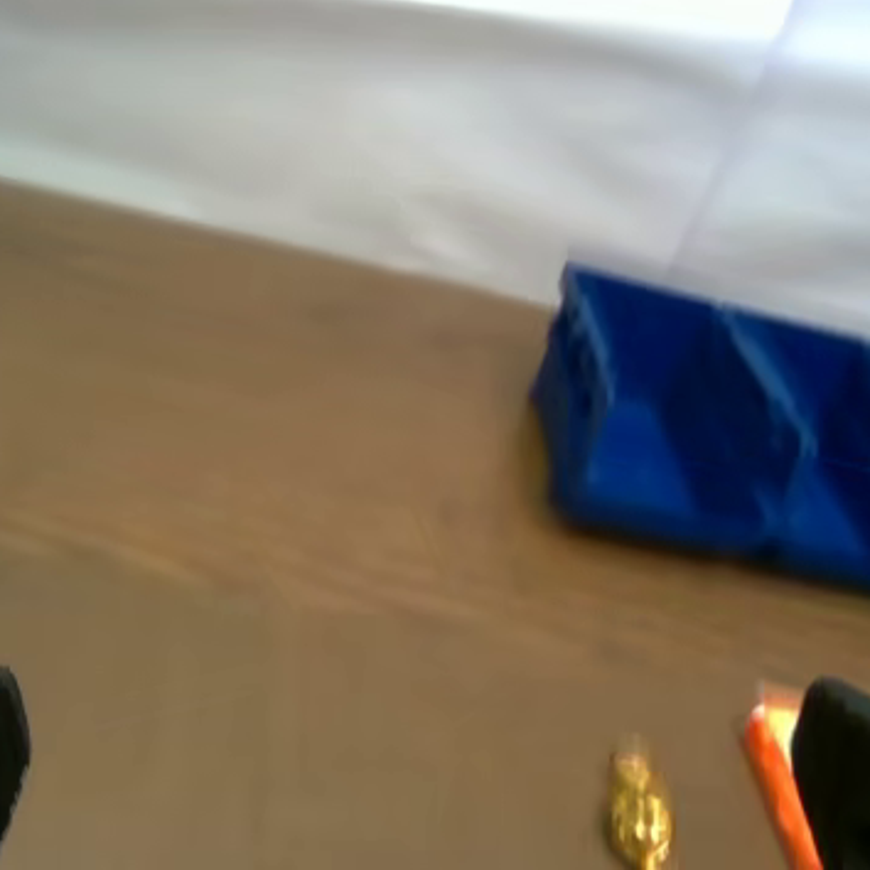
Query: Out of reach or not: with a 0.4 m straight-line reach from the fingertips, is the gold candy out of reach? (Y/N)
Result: N
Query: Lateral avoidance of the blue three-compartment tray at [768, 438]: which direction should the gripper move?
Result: left
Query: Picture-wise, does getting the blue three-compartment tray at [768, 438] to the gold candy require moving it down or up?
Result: down
